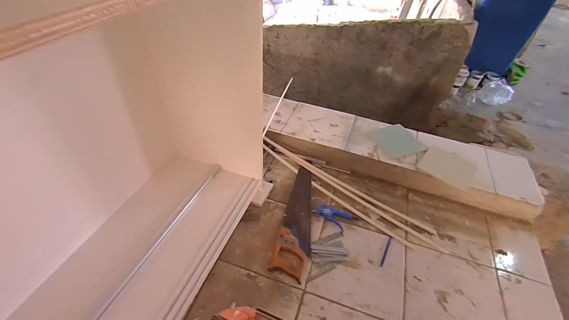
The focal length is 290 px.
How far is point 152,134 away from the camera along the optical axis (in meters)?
1.048

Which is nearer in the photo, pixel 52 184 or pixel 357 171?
pixel 52 184

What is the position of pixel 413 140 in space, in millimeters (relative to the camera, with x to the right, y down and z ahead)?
(579, -90, 1290)

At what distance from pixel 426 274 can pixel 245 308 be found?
0.650m

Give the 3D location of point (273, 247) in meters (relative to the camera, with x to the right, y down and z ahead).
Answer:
(-0.037, 0.301, 0.983)

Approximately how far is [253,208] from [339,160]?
1.495ft

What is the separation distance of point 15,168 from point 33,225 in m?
0.172

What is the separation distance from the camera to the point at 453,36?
7.003ft

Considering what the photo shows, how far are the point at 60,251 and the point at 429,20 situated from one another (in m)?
2.524

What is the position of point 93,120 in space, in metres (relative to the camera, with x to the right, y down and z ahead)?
(-0.569, -0.117, 0.853)

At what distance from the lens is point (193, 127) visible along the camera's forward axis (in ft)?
3.580

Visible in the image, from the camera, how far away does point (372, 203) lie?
3.911 ft

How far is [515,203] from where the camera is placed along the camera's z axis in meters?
1.097

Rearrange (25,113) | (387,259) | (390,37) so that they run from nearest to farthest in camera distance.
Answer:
(25,113) → (387,259) → (390,37)

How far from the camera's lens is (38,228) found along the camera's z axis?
770mm

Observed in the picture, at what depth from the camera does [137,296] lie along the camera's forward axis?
772 mm

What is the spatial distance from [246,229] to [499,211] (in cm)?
100.5

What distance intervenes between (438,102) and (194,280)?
8.007ft

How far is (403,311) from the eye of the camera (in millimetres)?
883

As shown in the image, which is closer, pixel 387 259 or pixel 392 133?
pixel 387 259

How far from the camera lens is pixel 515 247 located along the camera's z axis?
106.9 centimetres

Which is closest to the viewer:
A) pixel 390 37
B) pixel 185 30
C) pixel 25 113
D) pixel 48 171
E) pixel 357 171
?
pixel 25 113

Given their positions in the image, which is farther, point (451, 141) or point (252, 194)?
point (451, 141)
